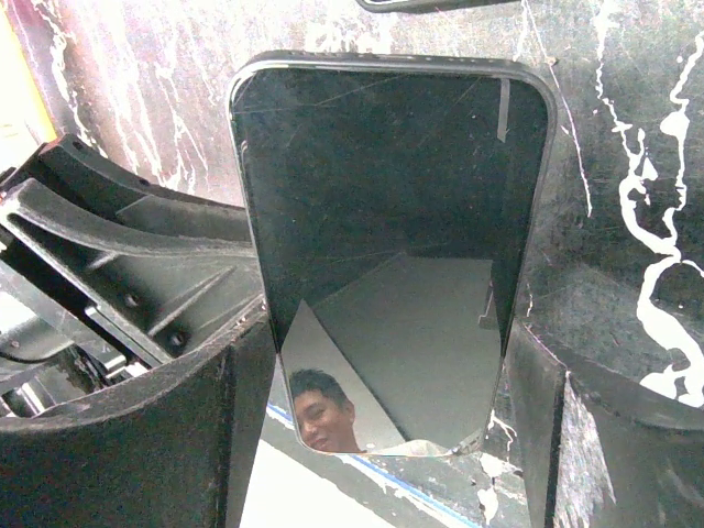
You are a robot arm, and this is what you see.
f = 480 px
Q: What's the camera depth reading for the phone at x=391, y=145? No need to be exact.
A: It's roughly 0.11 metres from the lens.
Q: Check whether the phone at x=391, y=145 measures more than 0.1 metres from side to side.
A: no
